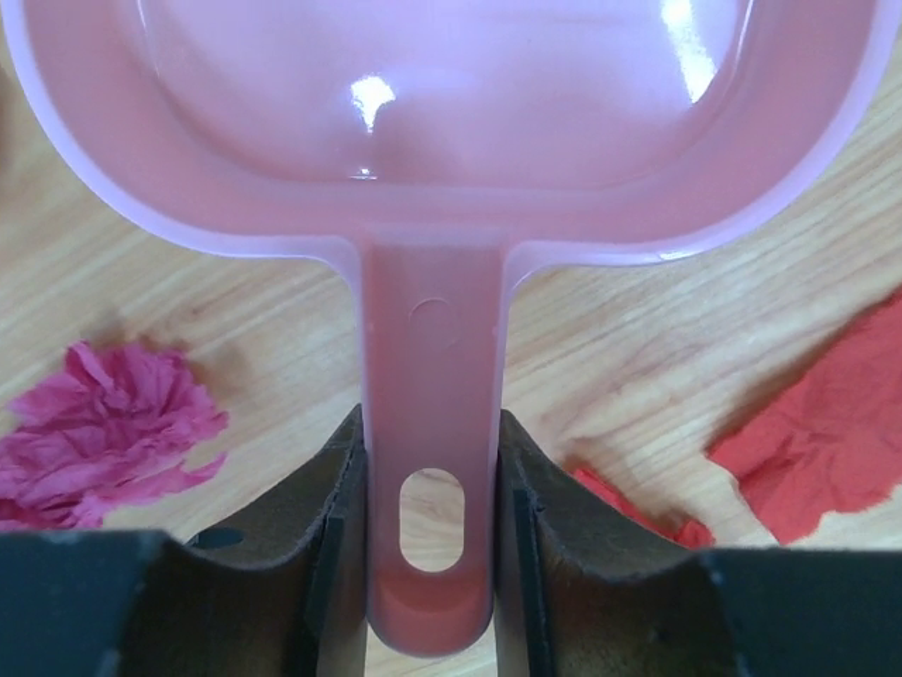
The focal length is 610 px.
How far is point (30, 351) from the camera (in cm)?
18.2
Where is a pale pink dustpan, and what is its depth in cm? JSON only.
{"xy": [444, 144], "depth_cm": 13.3}
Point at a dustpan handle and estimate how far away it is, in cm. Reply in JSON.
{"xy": [431, 289], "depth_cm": 10.1}
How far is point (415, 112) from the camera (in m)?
0.133
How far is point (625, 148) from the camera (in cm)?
12.5
